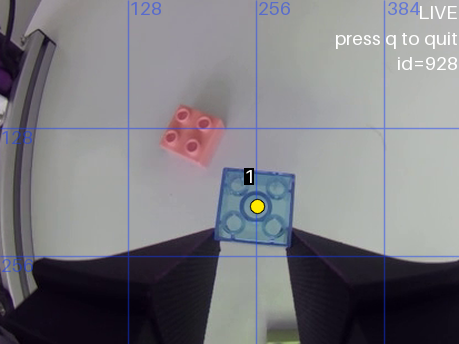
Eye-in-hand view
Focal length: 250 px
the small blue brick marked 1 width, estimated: 3 cm
